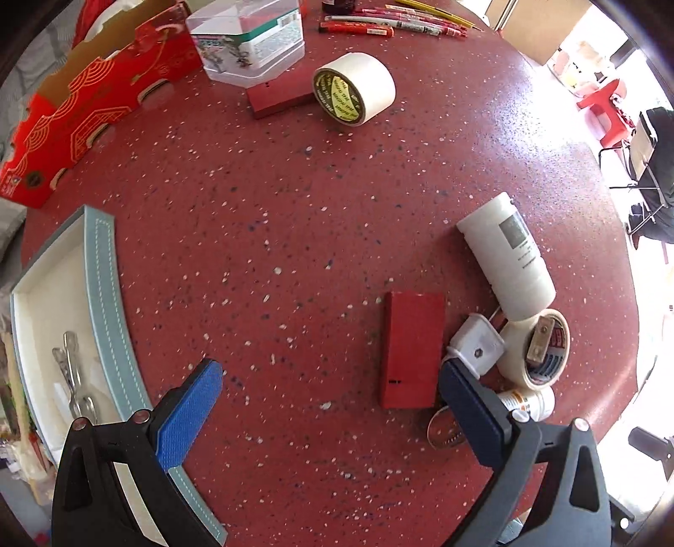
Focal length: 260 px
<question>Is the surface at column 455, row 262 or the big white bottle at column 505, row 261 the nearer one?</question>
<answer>The closer one is the big white bottle at column 505, row 261.</answer>
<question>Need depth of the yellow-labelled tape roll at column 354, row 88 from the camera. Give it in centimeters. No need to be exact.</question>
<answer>Around 11 cm.</answer>
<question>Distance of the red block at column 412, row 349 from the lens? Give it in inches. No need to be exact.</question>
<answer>Looks like 5 in.</answer>
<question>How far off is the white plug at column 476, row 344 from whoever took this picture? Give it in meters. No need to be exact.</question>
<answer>0.13 m or so.</answer>
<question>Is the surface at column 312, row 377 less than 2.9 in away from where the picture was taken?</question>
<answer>No.</answer>
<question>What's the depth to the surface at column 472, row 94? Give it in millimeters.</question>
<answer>161 mm, roughly.</answer>
